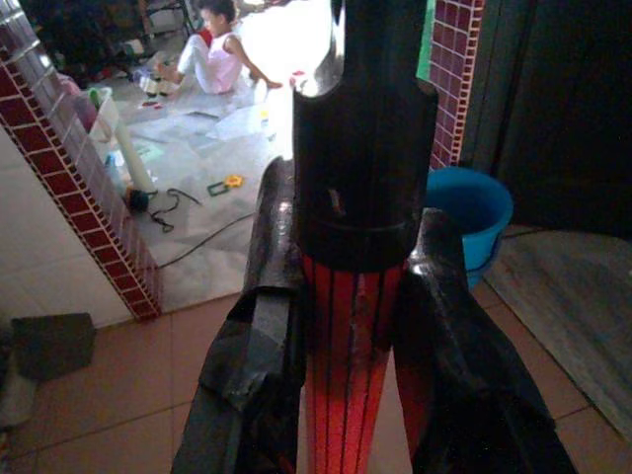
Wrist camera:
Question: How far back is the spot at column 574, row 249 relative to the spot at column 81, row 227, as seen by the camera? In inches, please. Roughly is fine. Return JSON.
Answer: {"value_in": 9}

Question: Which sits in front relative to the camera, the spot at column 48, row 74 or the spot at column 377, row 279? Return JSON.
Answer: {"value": "spot at column 377, row 279"}

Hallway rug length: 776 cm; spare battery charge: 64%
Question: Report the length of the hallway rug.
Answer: 776 cm

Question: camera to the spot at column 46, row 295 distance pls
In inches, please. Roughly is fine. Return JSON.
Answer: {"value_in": 37}

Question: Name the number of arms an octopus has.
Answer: Eight arms

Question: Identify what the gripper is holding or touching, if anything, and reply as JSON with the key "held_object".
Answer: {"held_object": "long red object with dark lengthwise stripes and a black upper part"}

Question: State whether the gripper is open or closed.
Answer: Closed around an object

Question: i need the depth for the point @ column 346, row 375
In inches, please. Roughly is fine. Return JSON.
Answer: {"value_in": 4}

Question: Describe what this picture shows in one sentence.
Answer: A black gripper with a red, dark-striped object between its jaws is seen in front of a tiled doorway, with a blue bucket nearby and a child sitting on the floor of a cluttered room beyond.

